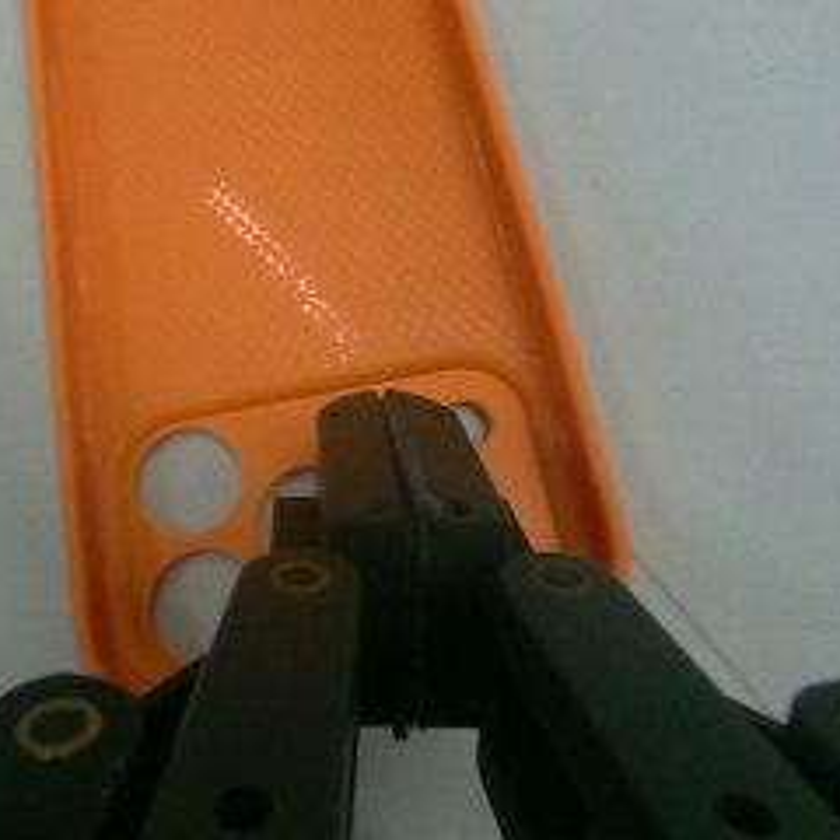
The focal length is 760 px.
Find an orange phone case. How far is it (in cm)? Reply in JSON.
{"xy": [292, 243], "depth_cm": 12.6}
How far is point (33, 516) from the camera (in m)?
0.120
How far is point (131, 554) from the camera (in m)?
0.117
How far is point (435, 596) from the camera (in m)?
0.075
